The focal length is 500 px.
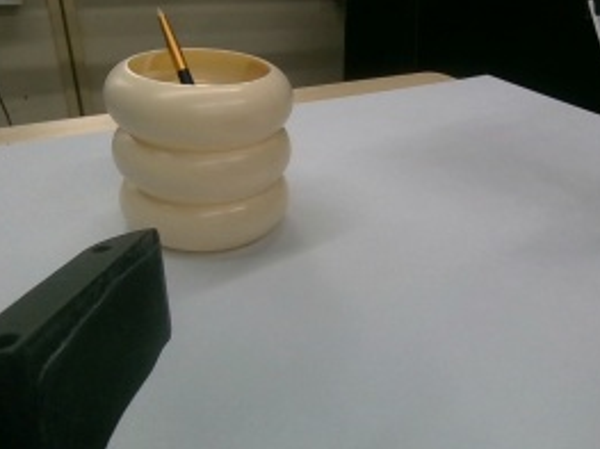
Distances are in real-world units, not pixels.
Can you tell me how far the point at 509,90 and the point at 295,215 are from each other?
452 millimetres

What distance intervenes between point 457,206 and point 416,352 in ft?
0.520

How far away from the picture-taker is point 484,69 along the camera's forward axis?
4.434 ft

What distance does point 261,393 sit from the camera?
21.7 cm

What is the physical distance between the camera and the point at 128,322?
78 mm

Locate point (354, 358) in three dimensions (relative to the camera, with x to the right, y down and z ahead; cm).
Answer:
(2.6, 6.4, 23.4)

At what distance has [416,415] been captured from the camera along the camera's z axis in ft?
0.684

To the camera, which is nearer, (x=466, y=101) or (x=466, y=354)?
(x=466, y=354)

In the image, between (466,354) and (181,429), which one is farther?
(466,354)

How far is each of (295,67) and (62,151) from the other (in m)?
1.594

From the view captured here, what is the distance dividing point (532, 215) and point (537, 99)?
32.4 centimetres

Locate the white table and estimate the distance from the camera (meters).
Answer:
(414, 317), 0.260 meters

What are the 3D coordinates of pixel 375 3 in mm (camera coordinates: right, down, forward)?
(224, -656, 1435)

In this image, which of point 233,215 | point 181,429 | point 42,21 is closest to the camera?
point 181,429

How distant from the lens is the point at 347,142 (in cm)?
45.5

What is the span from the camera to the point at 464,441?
198mm

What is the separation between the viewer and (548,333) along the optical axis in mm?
253

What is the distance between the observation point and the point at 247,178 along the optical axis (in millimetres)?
280
